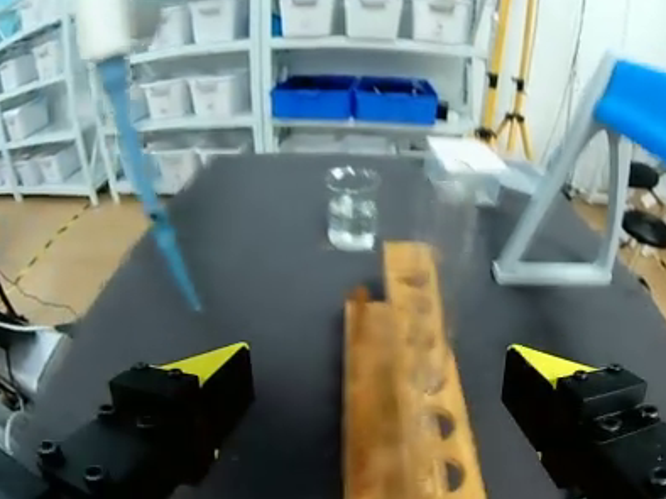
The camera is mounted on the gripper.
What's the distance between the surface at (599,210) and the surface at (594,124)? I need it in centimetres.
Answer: 247.6 centimetres
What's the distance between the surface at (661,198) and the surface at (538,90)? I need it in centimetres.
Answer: 125.3 centimetres
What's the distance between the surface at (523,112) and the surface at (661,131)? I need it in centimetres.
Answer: 234.3 centimetres
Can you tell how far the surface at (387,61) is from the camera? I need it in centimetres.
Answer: 202.8 centimetres
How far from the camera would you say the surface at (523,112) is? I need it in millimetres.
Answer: 2068 millimetres
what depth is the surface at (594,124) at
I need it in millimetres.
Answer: 253 millimetres
